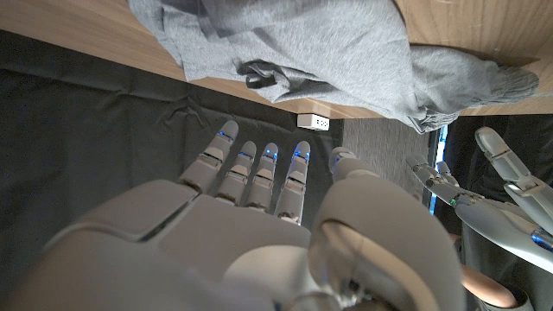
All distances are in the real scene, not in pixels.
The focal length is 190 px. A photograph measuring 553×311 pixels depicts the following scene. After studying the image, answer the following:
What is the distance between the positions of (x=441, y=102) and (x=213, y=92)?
0.471 m

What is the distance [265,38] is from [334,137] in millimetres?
860

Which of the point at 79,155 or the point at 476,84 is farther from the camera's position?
the point at 79,155

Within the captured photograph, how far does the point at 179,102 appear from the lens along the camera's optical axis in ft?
1.459

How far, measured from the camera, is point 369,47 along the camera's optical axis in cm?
18.9

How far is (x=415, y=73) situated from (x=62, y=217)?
551 mm

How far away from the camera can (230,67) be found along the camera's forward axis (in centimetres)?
31.4

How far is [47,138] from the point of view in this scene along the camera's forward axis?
0.300m

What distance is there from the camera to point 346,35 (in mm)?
173

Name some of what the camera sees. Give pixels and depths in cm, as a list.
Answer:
- shorts (294, 52): 19.5 cm

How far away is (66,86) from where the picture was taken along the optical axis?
31.3cm

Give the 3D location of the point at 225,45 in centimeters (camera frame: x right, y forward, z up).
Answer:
(-5.7, 23.3, 13.0)

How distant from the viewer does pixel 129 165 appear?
379 millimetres

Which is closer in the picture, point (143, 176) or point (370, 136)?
point (143, 176)

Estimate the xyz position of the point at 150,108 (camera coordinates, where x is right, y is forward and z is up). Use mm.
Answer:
(-257, 403, 101)

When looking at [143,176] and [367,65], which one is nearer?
[367,65]

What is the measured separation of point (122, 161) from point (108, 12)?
0.829 ft

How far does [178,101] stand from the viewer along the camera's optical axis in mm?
443
